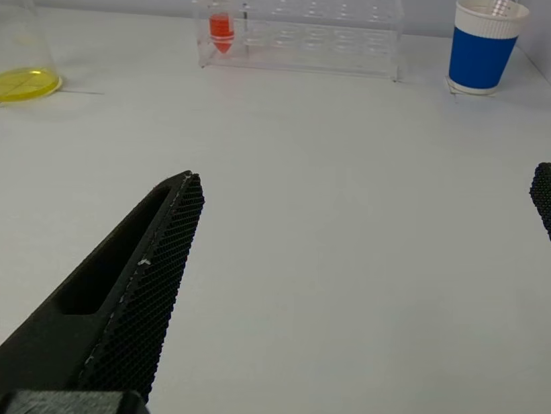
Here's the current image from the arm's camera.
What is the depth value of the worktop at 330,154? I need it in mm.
about 384 mm
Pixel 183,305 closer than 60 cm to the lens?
yes
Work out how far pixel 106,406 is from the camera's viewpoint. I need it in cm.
about 6.7 cm
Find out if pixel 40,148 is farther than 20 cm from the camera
yes
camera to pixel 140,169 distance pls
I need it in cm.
about 37.3 cm
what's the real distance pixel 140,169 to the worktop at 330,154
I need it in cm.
about 15.9 cm
